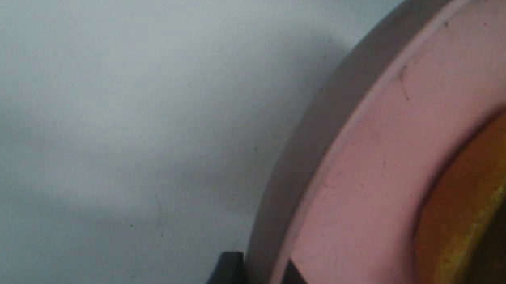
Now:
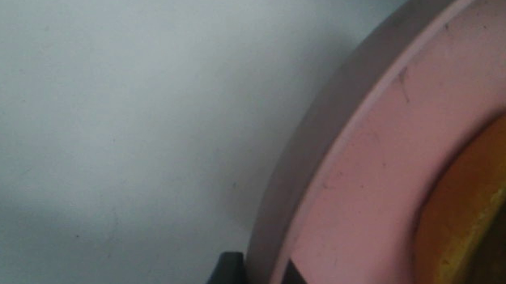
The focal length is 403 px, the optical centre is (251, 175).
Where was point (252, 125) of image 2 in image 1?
[256, 87]
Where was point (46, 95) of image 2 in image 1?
[64, 107]
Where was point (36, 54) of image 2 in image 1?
[46, 72]
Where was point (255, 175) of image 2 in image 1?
[268, 132]
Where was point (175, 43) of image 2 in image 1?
[168, 27]
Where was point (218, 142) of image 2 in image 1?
[228, 110]
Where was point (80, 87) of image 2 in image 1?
[92, 92]
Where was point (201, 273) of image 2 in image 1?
[236, 230]
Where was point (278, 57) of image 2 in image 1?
[269, 14]
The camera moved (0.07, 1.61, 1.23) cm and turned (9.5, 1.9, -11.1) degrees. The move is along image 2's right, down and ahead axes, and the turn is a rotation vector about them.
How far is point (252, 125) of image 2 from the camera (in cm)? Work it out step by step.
Same point in image 1: (256, 87)
Lens distortion: small
With the camera's turn undone = (256, 87) rotated by (-9.5, -1.9, 11.1) degrees = (253, 156)
Disparity in y = 156 - 125 = 31 px
Pixels from centre = 156 - 175 = -19 px
Depth = (focal length × move down - pixels from centre × move ahead) / disparity = (403 × 1.61 - (-19) × 1.23) / 31 = (648.83 - (-23.37)) / 31 = 672.2 / 31 = 21.7 cm
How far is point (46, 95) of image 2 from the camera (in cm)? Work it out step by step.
Same point in image 1: (64, 107)
Lens distortion: small
With the camera's turn undone = (64, 107) rotated by (-9.5, -1.9, 11.1) degrees = (62, 138)
Disparity in y = 138 - 95 = 43 px
Pixels from centre = 138 - 175 = -37 px
Depth = (focal length × move down - pixels from centre × move ahead) / disparity = (403 × 1.61 - (-37) × 1.23) / 43 = (648.83 - (-45.51)) / 43 = 694.34 / 43 = 16.1 cm
